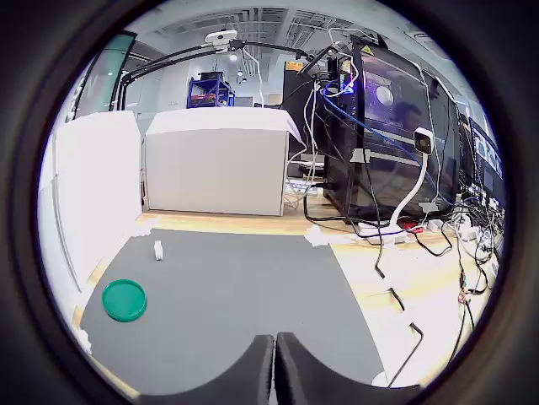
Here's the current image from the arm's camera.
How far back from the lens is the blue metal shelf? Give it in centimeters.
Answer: 436.3 centimetres
